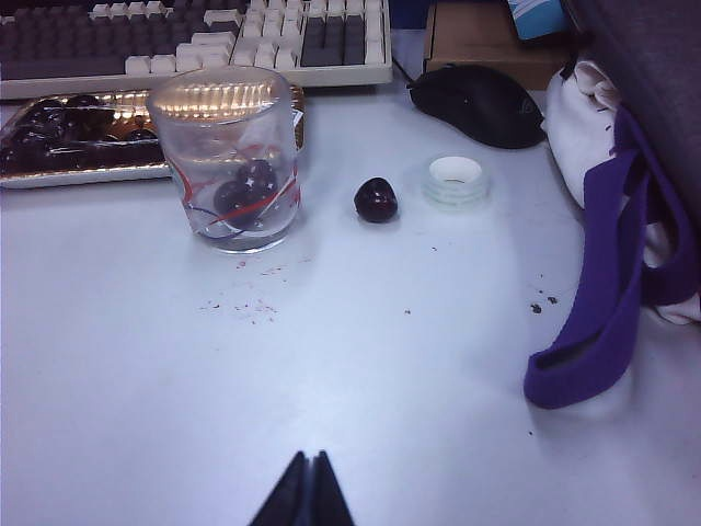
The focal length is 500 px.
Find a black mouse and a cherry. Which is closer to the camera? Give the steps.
Black mouse: pixel (479, 104), depth ≈ 39.8 cm
Cherry: pixel (375, 199), depth ≈ 32.1 cm
Comparison: 32.1 < 39.8
Closer: cherry
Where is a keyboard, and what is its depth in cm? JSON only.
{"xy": [198, 45], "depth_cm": 47.3}
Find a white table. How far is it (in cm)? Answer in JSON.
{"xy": [362, 374], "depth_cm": 24.4}
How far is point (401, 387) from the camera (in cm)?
23.8
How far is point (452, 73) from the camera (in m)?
0.422
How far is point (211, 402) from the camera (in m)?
0.236
